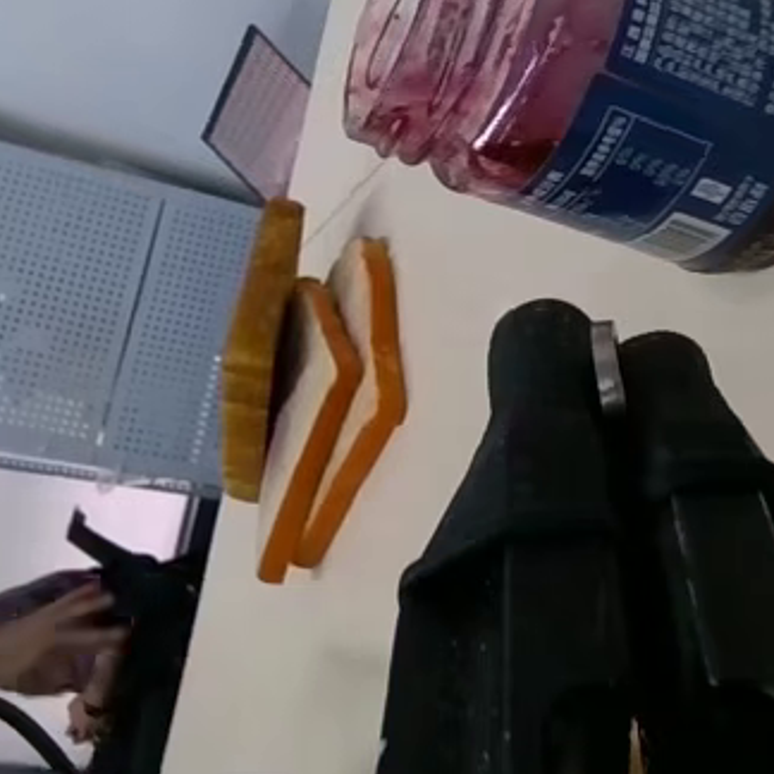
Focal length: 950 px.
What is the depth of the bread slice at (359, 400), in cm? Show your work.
Actual size: about 12.3 cm
Opposite edges: (346, 516), (379, 241)
Size in pixels = sqrt((379 - 346)^2 + (516 - 241)^2) = 277 px
Depth = focal length * actual size / size in pixels = 950 * 12.3 / 277 = 42.2 cm
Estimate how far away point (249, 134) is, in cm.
115.1
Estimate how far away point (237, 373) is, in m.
0.40
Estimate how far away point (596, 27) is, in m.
0.14
